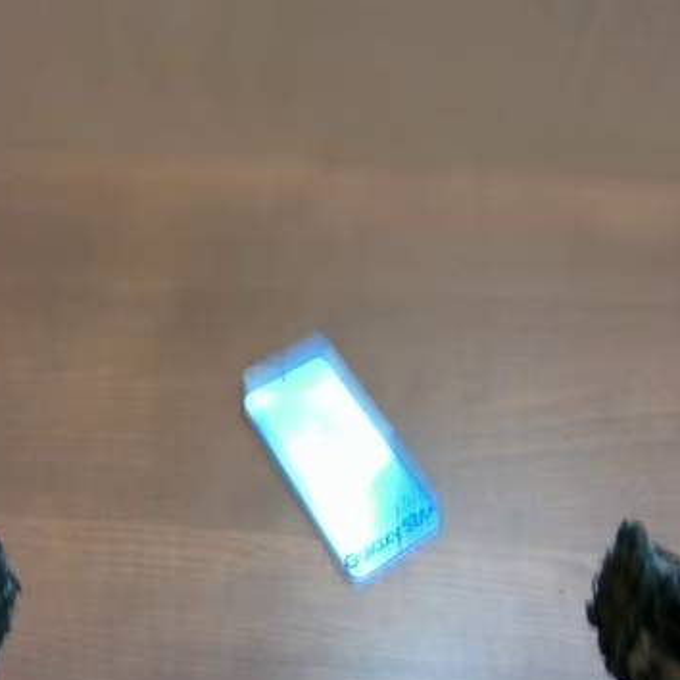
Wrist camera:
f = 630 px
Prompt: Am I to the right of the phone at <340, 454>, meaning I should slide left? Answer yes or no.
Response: No.

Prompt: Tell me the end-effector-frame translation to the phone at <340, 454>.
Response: 1.8 cm right, 19.1 cm down, 29.4 cm forward.

